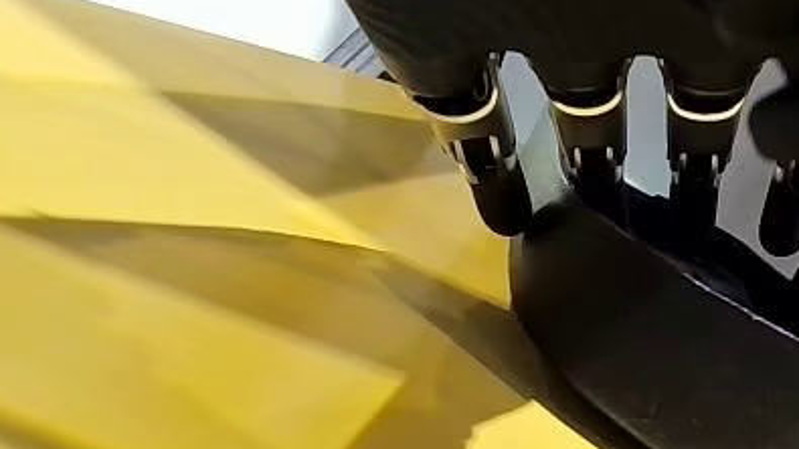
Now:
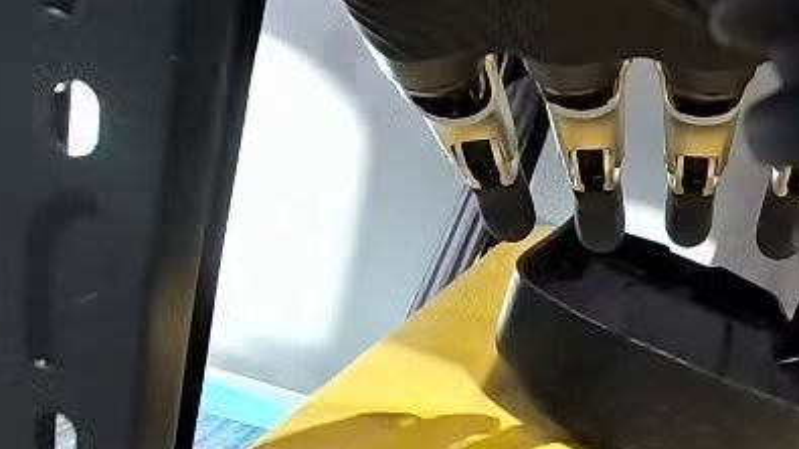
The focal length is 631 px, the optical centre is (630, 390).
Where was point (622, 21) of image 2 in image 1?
on the gripper
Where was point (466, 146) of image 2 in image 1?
on the gripper
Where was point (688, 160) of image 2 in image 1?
on the gripper
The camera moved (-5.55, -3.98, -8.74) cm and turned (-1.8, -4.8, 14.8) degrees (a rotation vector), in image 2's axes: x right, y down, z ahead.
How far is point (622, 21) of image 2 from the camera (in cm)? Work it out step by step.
In image 1: it moves with the camera, so can't triangulate
Estimated depth ≈ 8.7 cm
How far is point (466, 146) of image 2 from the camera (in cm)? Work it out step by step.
In image 1: it moves with the camera, so can't triangulate
Estimated depth ≈ 15.4 cm
